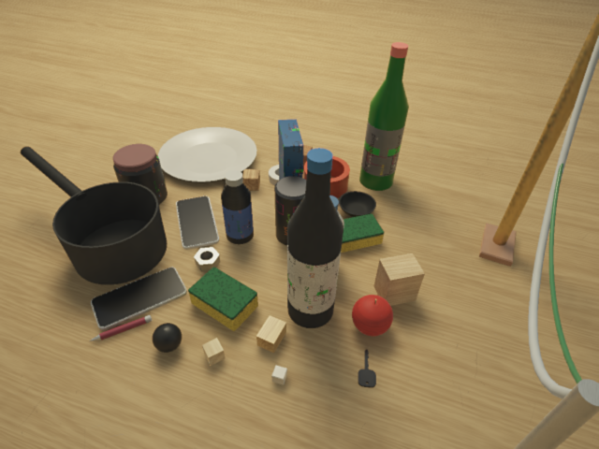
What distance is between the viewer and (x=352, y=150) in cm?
105.0

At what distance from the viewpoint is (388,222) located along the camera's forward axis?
857 millimetres

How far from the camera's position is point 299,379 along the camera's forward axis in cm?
60.7

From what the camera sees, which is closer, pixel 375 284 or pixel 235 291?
pixel 235 291

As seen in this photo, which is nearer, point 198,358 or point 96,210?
point 198,358

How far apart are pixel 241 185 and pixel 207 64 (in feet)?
2.81

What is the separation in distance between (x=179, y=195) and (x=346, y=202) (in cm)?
35.9

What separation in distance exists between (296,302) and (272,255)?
16.3 cm

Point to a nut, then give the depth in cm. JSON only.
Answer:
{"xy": [205, 255], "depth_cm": 76.9}

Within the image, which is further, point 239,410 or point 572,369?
point 239,410

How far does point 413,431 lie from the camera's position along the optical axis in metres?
0.56

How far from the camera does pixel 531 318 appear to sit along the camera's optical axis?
42.9cm

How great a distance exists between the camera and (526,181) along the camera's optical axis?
0.69 meters

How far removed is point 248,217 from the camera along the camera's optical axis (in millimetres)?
770

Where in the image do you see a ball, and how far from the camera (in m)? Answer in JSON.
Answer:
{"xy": [167, 338], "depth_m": 0.609}

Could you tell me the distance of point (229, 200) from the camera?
735 millimetres

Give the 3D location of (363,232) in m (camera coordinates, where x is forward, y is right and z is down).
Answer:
(0.788, 0.120, 0.015)

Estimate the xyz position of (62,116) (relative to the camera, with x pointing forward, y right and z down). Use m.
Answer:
(1.144, -0.643, -0.293)

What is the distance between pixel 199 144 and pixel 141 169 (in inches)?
10.40
